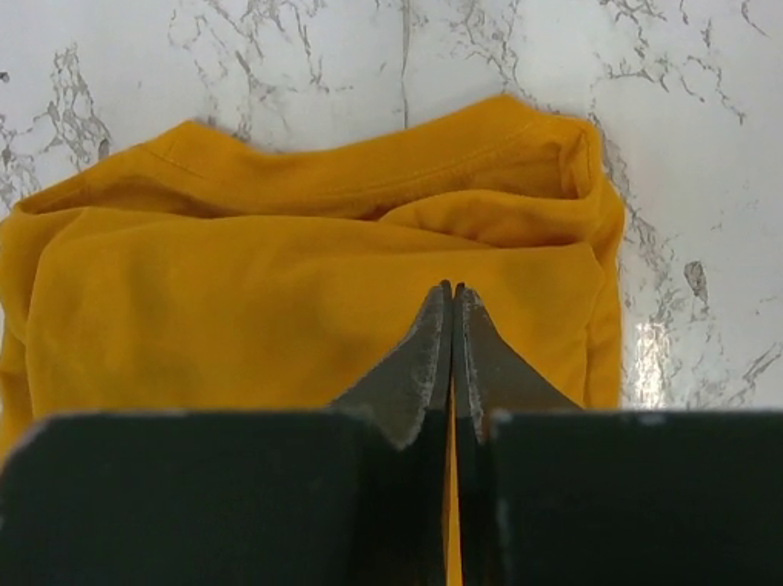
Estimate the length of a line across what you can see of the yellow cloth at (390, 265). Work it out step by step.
Physical size ≈ 22.9 cm
Edge pixels: (2, 303), (618, 243)
Size in the image = √((618 - 2)² + (303 - 243)²) = 619 px
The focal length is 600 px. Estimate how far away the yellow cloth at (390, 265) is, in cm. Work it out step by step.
Depth = focal length · physical size / size in the image = 600 · 22.9 / 619 = 22.2 cm
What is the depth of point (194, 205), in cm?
23.8
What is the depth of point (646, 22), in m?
0.23
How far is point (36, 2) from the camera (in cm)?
26.4
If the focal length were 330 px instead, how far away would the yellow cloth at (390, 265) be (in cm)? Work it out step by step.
Depth = focal length · physical size / size in the image = 330 · 22.9 / 619 = 12.2 cm
